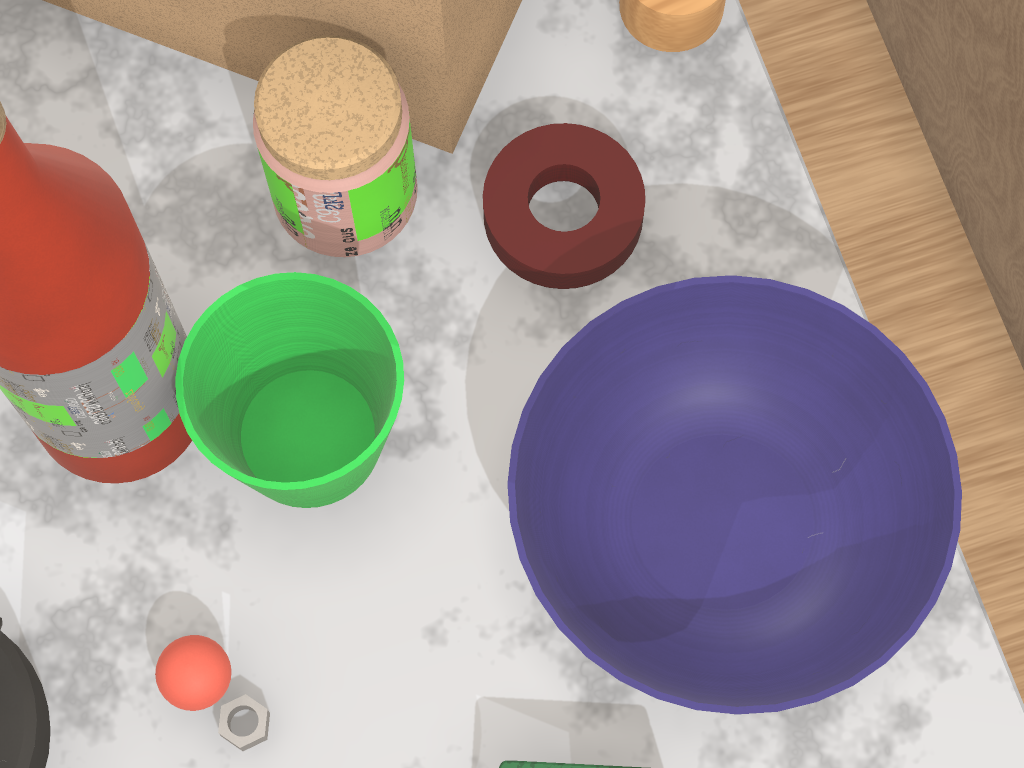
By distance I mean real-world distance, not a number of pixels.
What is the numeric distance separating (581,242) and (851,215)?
3.090 ft

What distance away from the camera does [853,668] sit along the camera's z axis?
2.832ft

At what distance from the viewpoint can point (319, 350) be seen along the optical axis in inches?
36.76

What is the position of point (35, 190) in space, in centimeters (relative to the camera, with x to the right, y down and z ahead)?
(-15.7, -6.4, 72.0)

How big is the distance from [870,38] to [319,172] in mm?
1116

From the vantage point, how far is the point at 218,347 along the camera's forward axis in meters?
0.90

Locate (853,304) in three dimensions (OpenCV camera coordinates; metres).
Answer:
(0.151, -0.035, 0.963)

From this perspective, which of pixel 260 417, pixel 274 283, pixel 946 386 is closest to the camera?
pixel 274 283

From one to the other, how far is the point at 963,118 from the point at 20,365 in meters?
1.14

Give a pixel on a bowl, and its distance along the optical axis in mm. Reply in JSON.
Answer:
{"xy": [734, 494], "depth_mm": 933}

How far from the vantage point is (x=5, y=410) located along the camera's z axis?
0.95 metres

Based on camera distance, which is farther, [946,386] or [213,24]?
[946,386]

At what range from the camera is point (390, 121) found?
88.3 cm

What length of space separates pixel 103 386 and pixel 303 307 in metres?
0.11

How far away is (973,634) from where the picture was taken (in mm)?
918

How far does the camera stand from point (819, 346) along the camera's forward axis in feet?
3.02

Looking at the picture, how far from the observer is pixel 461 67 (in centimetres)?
93.3
